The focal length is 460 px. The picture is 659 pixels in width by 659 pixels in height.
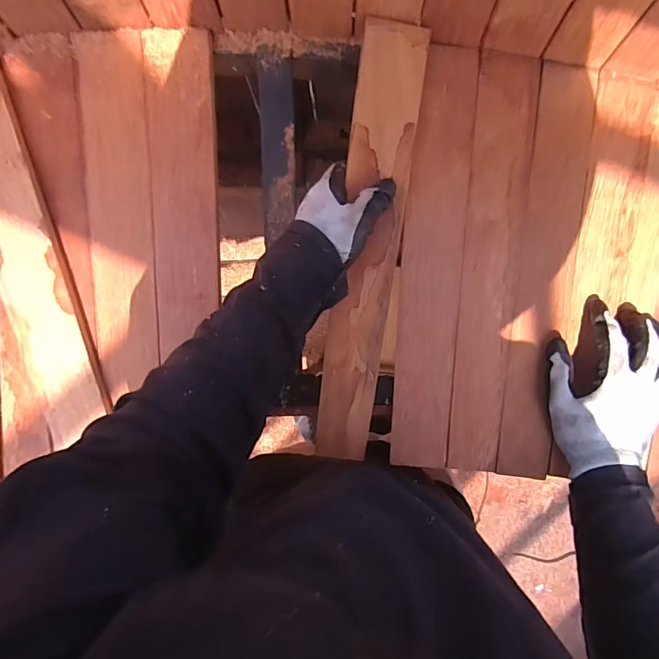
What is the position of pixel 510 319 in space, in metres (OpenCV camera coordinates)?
(0.185, -0.008, 0.450)

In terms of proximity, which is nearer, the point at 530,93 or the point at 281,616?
the point at 281,616

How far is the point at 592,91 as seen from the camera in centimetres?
46.8

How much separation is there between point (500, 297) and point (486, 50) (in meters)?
0.252

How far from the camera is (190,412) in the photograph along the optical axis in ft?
1.104

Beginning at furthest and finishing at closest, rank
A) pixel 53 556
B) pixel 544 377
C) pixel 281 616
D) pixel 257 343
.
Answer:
1. pixel 544 377
2. pixel 257 343
3. pixel 53 556
4. pixel 281 616

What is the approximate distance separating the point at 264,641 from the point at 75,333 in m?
0.366

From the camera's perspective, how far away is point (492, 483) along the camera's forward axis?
1.258 metres

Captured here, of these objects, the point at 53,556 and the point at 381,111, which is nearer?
the point at 53,556

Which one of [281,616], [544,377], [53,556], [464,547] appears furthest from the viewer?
[544,377]

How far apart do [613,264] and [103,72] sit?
53.6 centimetres

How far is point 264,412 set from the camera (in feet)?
1.266

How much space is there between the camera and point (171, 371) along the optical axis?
14.06 inches

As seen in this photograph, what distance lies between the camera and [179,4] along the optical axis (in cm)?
46.3

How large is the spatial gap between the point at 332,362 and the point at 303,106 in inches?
16.13

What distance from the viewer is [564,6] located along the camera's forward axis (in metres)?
0.414

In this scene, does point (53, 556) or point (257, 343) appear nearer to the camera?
point (53, 556)

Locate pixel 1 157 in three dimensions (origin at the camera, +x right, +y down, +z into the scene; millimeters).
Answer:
(-301, -158, 474)

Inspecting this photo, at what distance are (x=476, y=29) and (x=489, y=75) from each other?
0.139 ft

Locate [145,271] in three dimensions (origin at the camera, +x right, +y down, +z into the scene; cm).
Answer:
(-17.5, -5.4, 47.4)

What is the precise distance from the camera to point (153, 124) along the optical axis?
484mm

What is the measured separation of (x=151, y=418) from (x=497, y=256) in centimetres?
34.6

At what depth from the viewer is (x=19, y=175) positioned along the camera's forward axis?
473 millimetres
